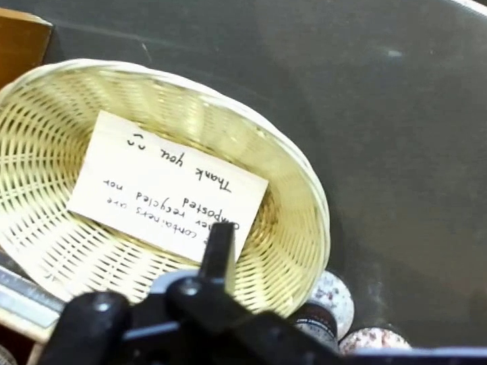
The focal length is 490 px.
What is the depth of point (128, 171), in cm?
34.5
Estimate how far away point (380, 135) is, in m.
0.335
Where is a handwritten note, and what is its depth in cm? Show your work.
Location: (156, 189)
Edge pixels: (83, 159), (250, 227)
Apparent size = sqrt((250 - 83)^2 + (227 - 159)^2) = 180 px
Real size ≈ 12.5 cm
Distance = focal length * real size / apparent size = 490 * 12.5 / 180 = 34.0 cm
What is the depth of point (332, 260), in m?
0.357
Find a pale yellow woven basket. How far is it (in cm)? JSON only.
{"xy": [78, 257], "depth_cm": 33.6}
